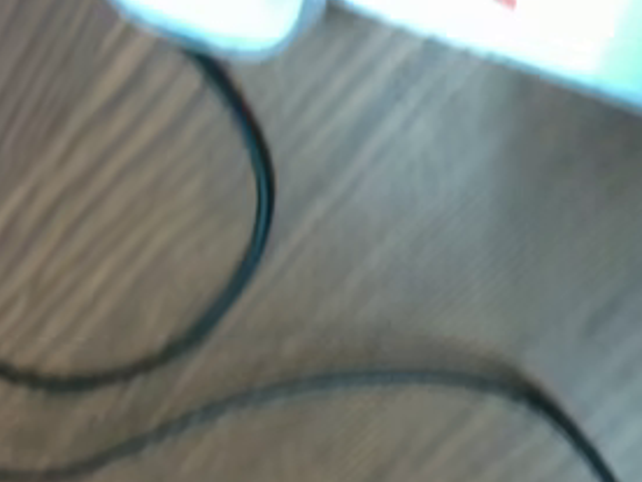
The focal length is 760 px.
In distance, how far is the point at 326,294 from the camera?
0.253 m

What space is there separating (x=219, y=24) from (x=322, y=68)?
5.4 centimetres

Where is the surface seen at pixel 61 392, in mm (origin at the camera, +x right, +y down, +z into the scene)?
(-100, 59, 298)

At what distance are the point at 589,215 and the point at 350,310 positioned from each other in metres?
0.083

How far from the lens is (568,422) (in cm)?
24.5

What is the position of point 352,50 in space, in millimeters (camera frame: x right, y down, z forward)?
(10, -55, 224)

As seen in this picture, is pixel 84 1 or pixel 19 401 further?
pixel 19 401

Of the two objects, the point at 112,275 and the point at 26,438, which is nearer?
the point at 112,275

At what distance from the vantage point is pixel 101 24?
0.242 m

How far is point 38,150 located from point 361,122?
0.365 feet

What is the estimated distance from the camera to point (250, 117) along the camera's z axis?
238 millimetres

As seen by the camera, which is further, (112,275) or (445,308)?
(112,275)

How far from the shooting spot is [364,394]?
263 mm

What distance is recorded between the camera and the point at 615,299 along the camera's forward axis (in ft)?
0.745

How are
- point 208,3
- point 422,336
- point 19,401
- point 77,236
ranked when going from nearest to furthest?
point 208,3
point 422,336
point 77,236
point 19,401

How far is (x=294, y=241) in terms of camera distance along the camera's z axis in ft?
0.819

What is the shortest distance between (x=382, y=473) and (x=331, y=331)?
0.196ft

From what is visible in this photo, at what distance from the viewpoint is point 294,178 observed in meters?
0.242

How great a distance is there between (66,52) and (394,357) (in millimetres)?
143

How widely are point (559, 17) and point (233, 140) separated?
0.349 feet

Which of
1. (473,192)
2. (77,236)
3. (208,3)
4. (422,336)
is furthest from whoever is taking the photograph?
(77,236)

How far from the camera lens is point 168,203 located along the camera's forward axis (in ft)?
0.843

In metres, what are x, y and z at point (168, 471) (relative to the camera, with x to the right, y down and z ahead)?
(-0.060, 0.091, 0.298)
